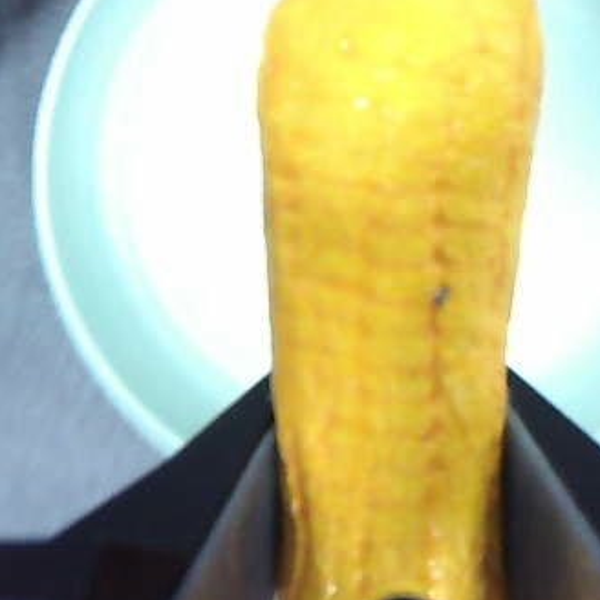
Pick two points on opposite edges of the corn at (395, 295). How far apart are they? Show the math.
Physical span ≈ 2.9 cm
Edge pixels: (271, 295), (511, 295)
Span in pixels = 511 - 271 = 240 px
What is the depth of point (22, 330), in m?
0.270
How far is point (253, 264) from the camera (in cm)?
26.3
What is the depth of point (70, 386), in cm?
27.6
